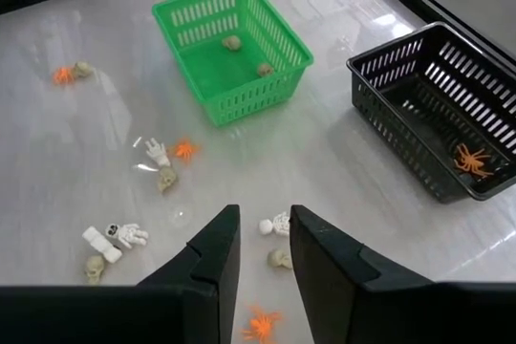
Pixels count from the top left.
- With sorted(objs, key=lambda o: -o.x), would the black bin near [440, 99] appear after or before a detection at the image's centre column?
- before
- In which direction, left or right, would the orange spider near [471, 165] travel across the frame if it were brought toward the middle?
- left
